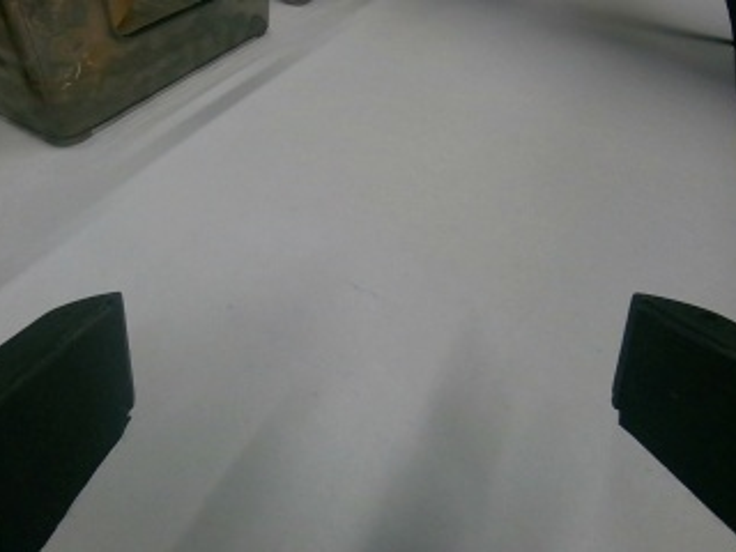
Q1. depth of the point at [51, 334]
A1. 6.3 cm

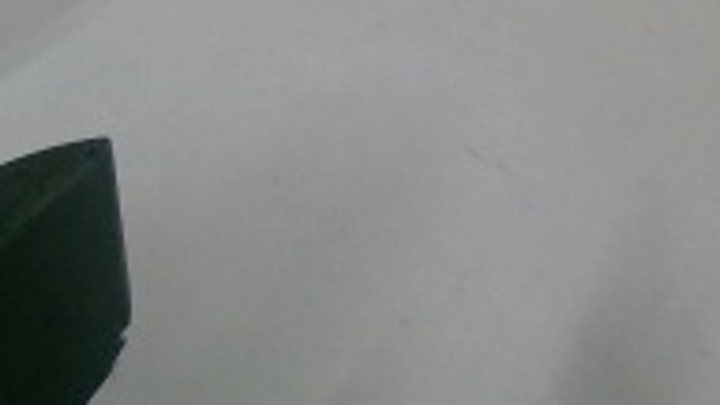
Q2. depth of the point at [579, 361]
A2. 14.9 cm

